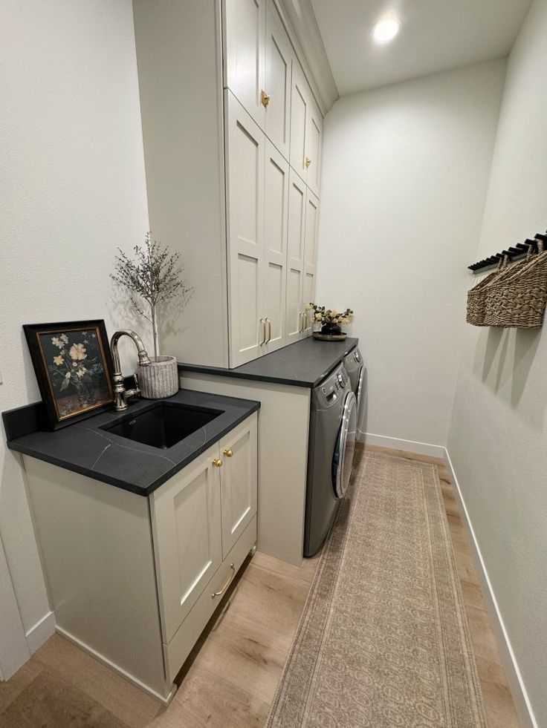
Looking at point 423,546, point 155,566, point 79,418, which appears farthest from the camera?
point 423,546

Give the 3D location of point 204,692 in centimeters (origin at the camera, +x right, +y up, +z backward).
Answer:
(-23, -112, -100)

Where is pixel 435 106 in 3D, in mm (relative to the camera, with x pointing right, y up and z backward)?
(1149, 1824, -2076)

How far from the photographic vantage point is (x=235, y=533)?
1302 mm

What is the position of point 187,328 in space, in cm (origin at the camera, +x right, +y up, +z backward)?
(-43, 18, -146)

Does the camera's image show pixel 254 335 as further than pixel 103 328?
Yes

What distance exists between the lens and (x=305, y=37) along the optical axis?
168 cm

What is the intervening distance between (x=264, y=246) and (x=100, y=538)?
1444 mm

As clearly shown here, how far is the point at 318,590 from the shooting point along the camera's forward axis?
137cm

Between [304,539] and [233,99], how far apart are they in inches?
78.7

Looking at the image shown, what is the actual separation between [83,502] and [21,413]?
381 mm

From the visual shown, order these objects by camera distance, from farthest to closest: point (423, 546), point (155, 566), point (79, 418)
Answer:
point (423, 546) → point (79, 418) → point (155, 566)

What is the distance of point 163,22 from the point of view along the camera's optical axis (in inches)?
47.3

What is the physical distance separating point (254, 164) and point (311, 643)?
2.09m

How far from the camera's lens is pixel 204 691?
1.00 meters

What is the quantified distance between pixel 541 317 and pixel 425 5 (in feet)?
5.92

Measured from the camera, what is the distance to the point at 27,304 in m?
0.99

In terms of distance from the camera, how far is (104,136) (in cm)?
118

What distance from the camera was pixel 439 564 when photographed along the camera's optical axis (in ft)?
4.94

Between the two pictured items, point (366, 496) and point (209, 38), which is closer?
point (209, 38)

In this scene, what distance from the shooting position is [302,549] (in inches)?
57.9

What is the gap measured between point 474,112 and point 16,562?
11.3 feet

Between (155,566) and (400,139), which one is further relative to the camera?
(400,139)
